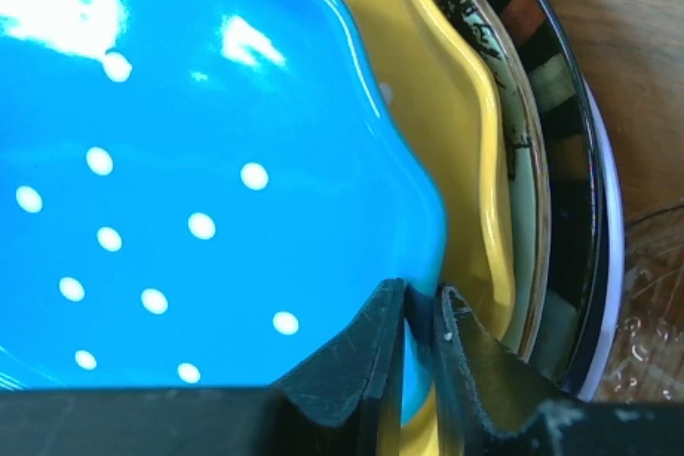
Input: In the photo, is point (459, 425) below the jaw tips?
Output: yes
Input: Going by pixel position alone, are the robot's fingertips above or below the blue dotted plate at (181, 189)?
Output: below
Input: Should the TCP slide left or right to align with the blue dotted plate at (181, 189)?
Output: left
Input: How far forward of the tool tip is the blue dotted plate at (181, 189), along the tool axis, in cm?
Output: around 2.5 cm
